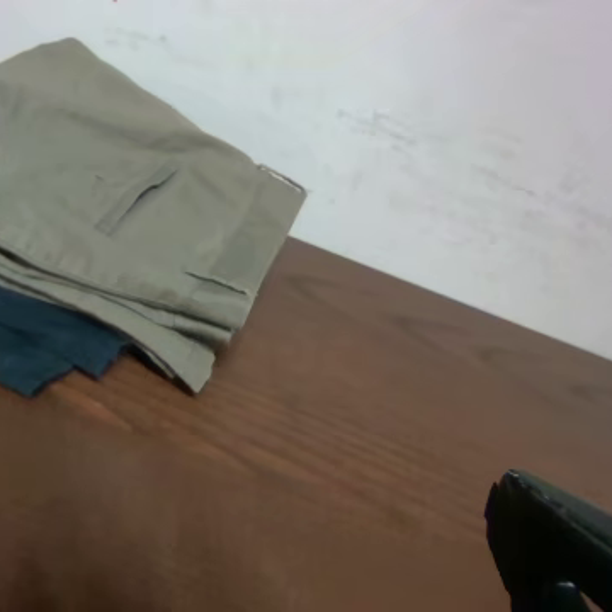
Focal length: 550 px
Before grasping the dark cloth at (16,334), does the gripper need to go left? yes
What's the approach-axis offset to the dark cloth from the fingertips? In metres, please. 0.208
